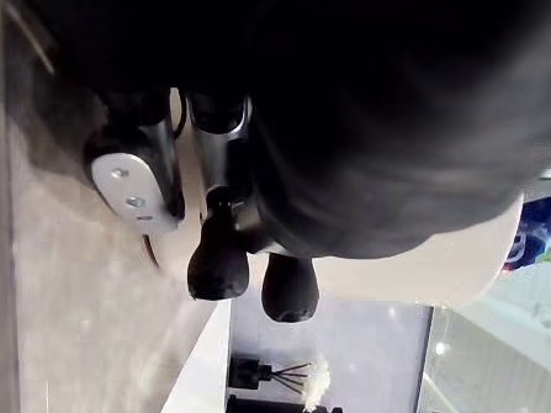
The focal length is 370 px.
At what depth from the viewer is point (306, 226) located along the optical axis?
7.5cm

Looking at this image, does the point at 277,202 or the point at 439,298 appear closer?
the point at 277,202

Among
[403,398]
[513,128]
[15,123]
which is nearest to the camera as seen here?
[513,128]

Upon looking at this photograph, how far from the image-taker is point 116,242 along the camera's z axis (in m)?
0.12

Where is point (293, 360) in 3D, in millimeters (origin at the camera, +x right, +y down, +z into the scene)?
(27, 234, 536)

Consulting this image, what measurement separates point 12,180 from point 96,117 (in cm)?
3.2

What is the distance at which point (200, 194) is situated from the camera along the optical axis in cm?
14.3

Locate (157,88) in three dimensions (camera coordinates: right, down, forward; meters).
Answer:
(-0.025, -0.024, 0.081)

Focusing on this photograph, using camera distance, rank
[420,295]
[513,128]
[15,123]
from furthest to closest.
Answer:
[420,295] > [15,123] > [513,128]

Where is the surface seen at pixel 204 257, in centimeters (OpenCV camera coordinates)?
(-2.1, 1.5, 10.4)

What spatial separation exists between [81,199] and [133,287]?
4.7cm

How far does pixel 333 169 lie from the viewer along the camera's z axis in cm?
6.2

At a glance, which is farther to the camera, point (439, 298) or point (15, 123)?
point (439, 298)

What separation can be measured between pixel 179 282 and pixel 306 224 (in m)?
0.13

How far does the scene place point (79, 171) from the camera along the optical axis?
9.9 cm

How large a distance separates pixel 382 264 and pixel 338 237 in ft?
0.32

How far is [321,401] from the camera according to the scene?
21.13 inches

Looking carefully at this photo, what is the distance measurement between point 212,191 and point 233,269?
2.8 cm

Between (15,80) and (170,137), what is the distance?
0.111 ft

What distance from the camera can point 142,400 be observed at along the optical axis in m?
0.15

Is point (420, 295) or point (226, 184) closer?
point (226, 184)

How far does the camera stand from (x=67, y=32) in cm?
6.8

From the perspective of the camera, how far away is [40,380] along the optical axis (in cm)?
8.5
